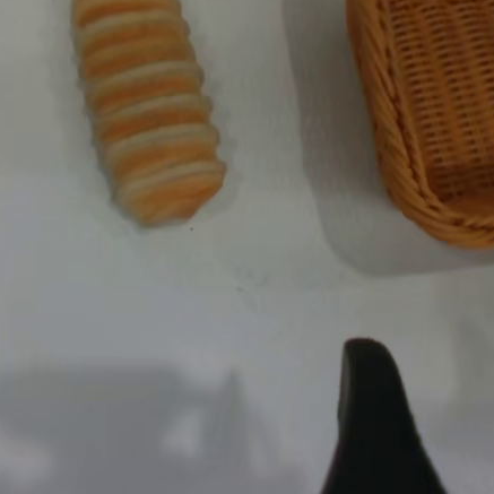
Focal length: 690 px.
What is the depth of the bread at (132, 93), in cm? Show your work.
True size: about 5.5 cm
Edges: (87, 105), (202, 75)
Apparent size = sqrt((202 - 87)^2 + (105 - 75)^2) = 119 px
Depth = focal length * true size / apparent size = 690 * 5.5 / 119 = 31.9 cm
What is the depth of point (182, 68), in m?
0.320
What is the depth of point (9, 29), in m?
0.353
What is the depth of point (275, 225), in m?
0.355
